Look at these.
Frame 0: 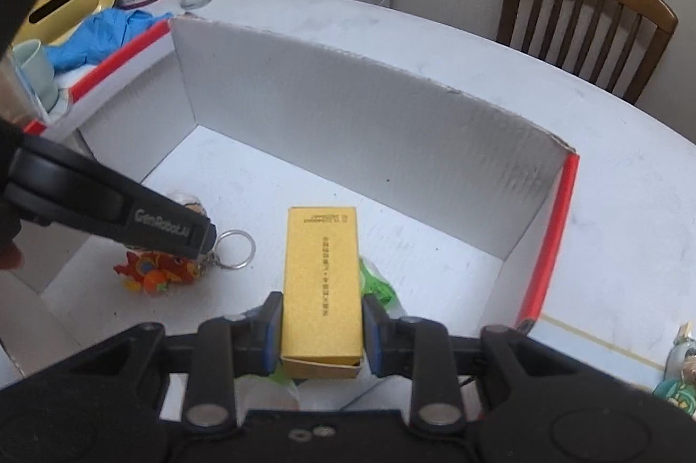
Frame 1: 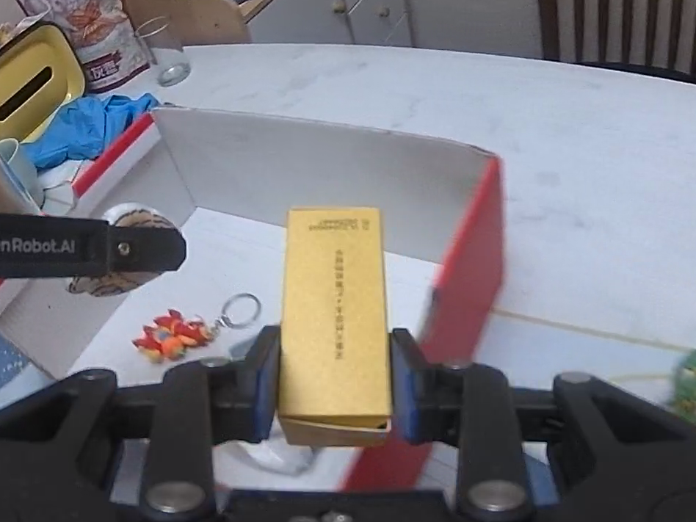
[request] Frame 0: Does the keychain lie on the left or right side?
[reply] Left.
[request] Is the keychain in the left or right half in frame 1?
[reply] Left.
